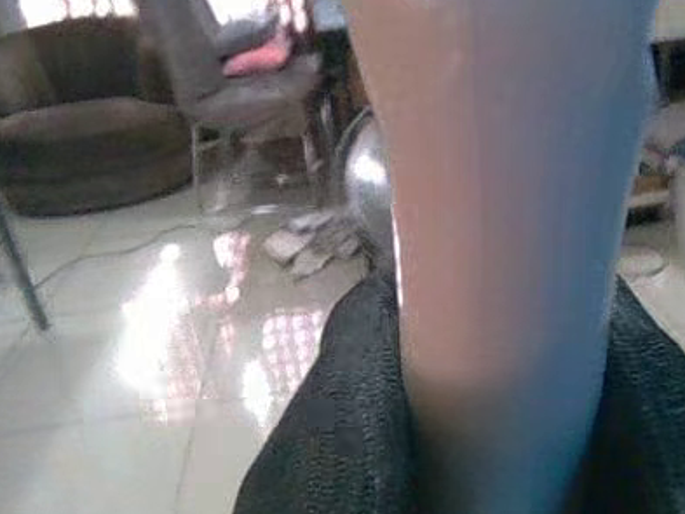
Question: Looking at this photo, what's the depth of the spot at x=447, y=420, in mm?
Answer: Looks like 66 millimetres.

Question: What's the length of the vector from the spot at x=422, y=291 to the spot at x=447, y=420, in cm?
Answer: Estimated: 1.3 centimetres.

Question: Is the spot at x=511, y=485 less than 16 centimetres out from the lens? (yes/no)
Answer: Yes.

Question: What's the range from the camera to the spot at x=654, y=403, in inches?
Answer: It's 2.6 inches away.

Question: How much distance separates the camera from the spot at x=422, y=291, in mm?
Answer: Roughly 62 millimetres from the viewpoint.

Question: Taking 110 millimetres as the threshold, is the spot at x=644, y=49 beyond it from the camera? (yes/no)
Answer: No.

